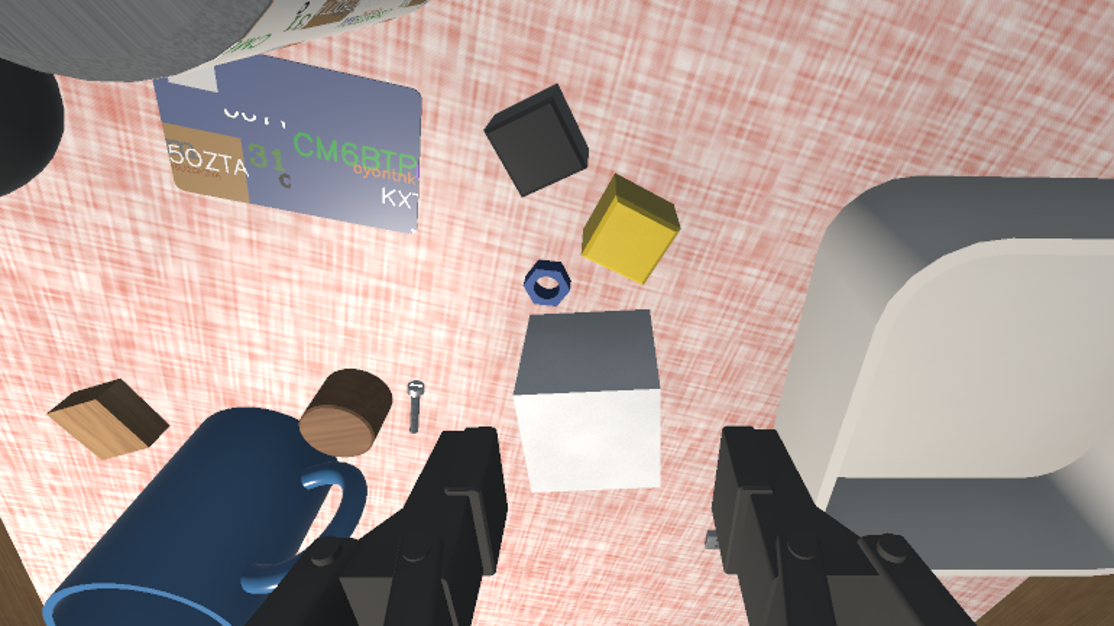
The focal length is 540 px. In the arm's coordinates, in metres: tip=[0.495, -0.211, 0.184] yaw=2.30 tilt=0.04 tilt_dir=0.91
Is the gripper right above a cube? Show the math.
Cube: at (630, 230)
Spot straight below the gripper: (607, 253)
Offset right in the picture ≈ 0.008 m
Offset up in the picture ≈ 0.021 m
Picture right, in the arm's axes = (cos(yaw), sin(yaw)) = (cos(2.30), sin(2.30)) = (-0.666, 0.746)
Picture up, in the arm's axes = (-sin(yaw), cos(yaw)) = (-0.746, -0.666)
Move = offset right × picture right + offset up × picture up = 0.008 × (-0.666, 0.746) + 0.021 × (-0.746, -0.666) = (-0.021, -0.008) m
New position = tip + move = (0.495, -0.211) + (-0.021, -0.008) = (0.474, -0.219) m
Length of the move = √((-0.021)² + (-0.008)²) = 0.022 m
Lined up (within 0.02 m)? 0.022 ≥ 0.02, so no
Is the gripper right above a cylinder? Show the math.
Cylinder: at (346, 412)
Spot straight below the gripper: (607, 253)
Offset right in the picture ≈ -0.109 m
Offset up in the picture ≈ -0.060 m
Picture right, in the arm's axes = (cos(yaw), sin(yaw)) = (cos(2.30), sin(2.30)) = (-0.666, 0.746)
Picture up, in the arm's axes = (-sin(yaw), cos(yaw)) = (-0.746, -0.666)
Move = offset right × picture right + offset up × picture up = -0.109 × (-0.666, 0.746) + (-0.060) × (-0.746, -0.666) = (0.117, -0.041) m
New position = tip + move = (0.495, -0.211) + (0.117, -0.041) = (0.612, -0.252) m
Length of the move = √(0.117² + (-0.041)²) = 0.124 m
Lined up (within 0.02 m)? 0.124 ≥ 0.02, so no
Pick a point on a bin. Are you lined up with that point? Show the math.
Bin: at (1016, 370)
Spot straight below the gripper: (607, 253)
Offset right in the picture ≈ 0.185 m
Offset up in the picture ≈ -0.060 m
Picture right, in the arm's axes = (cos(yaw), sin(yaw)) = (cos(2.30), sin(2.30)) = (-0.666, 0.746)
Picture up, in the arm's axes = (-sin(yaw), cos(yaw)) = (-0.746, -0.666)
Move = offset right × picture right + offset up × picture up = 0.185 × (-0.666, 0.746) + (-0.060) × (-0.746, -0.666) = (-0.078, 0.178) m
New position = tip + move = (0.495, -0.211) + (-0.078, 0.178) = (0.417, -0.033) m
Length of the move = √((-0.078)² + 0.178²) = 0.194 m
Lined up (within 0.02 m)? 0.194 ≥ 0.02, so no
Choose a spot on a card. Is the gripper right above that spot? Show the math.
Card: at (295, 139)
Spot straight below the gripper: (607, 253)
Offset right in the picture ≈ -0.108 m
Offset up in the picture ≈ 0.046 m
Picture right, in the arm's axes = (cos(yaw), sin(yaw)) = (cos(2.30), sin(2.30)) = (-0.666, 0.746)
Picture up, in the arm's axes = (-sin(yaw), cos(yaw)) = (-0.746, -0.666)
Move = offset right × picture right + offset up × picture up = -0.108 × (-0.666, 0.746) + 0.046 × (-0.746, -0.666) = (0.038, -0.111) m
New position = tip + move = (0.495, -0.211) + (0.038, -0.111) = (0.533, -0.322) m
Length of the move = √(0.038² + (-0.111)²) = 0.117 m
Lined up (within 0.02 m)? 0.117 ≥ 0.02, so no
